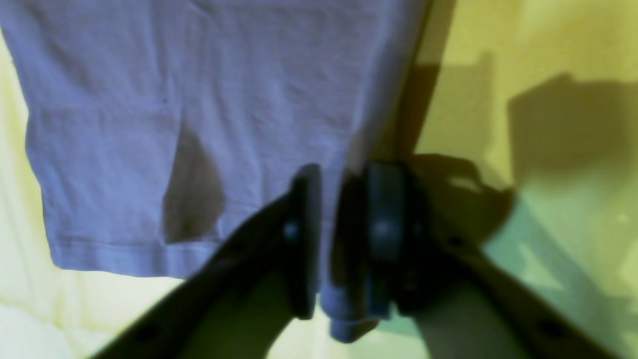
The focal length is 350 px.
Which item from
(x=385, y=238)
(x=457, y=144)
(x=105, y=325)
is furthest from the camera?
(x=105, y=325)

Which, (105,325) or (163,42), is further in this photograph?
(105,325)

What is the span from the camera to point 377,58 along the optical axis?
0.125m

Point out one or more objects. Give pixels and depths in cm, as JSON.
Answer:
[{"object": "T-shirt", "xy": [188, 89], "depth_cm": 17.2}]

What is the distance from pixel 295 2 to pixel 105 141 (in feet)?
0.457

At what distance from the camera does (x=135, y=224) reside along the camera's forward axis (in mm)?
216

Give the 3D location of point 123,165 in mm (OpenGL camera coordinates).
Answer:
(-108, 8, -209)

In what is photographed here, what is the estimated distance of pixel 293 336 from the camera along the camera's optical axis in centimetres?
18.5

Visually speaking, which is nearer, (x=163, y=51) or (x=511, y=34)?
(x=511, y=34)

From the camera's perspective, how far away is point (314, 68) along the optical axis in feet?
0.464

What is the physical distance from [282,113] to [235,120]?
0.084 ft

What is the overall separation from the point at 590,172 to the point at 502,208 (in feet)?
0.100

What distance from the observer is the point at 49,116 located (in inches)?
8.96

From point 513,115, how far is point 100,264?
10.00 inches

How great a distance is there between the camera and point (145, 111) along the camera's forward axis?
19.1cm

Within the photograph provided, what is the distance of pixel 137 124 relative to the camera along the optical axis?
0.196 m

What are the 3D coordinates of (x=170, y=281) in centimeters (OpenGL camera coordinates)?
(-8.8, -6.1, -21.7)

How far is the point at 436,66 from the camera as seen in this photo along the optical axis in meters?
0.123
